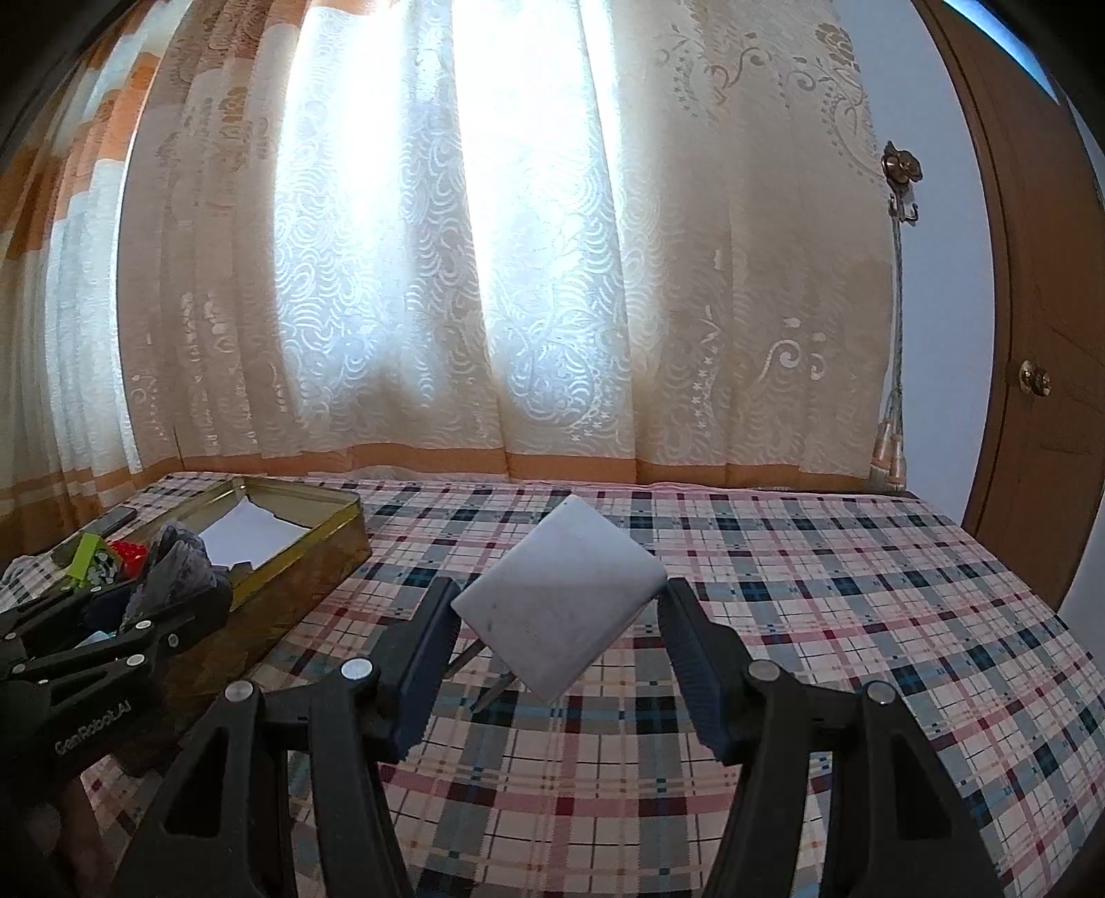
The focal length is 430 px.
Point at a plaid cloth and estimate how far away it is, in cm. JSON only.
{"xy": [600, 793], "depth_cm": 14.5}
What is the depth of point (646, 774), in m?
0.153
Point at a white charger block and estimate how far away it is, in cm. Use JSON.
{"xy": [554, 603], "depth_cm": 10.3}
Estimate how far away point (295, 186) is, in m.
0.345
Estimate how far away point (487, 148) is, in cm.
33.3
